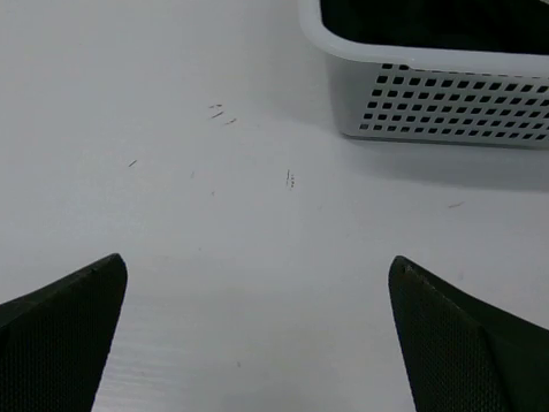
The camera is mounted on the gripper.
depth of the point at 489,82: 28.1 cm
depth at the point at 242,395: 23.6 cm
distance between the point at 74,136 and the point at 489,82: 29.4 cm
3D distance between the point at 30,380 and the point at 429,279: 9.7 cm
the point at 160,76 z-depth: 38.6 cm
the point at 74,136 distance to camera: 34.2 cm
